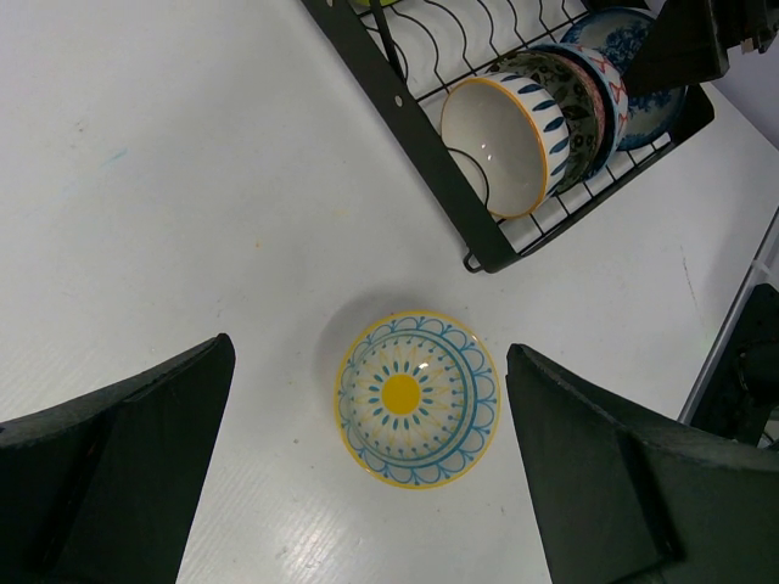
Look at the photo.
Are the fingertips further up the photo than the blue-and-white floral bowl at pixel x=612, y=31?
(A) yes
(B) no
B
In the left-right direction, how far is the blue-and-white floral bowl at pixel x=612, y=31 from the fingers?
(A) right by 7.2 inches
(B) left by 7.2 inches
A
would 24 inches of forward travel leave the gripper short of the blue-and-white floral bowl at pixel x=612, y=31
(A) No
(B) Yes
A
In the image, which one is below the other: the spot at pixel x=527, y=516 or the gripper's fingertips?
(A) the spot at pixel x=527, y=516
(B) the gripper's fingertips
A
